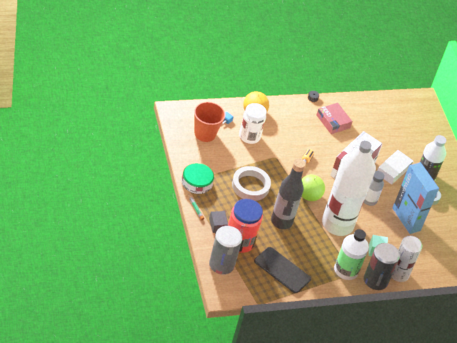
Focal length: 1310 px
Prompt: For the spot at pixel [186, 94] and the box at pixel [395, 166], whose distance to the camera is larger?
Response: spot at pixel [186, 94]

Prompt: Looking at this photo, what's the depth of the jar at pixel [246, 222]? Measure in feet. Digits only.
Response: 10.7

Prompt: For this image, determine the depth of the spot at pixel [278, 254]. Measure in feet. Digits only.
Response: 11.1

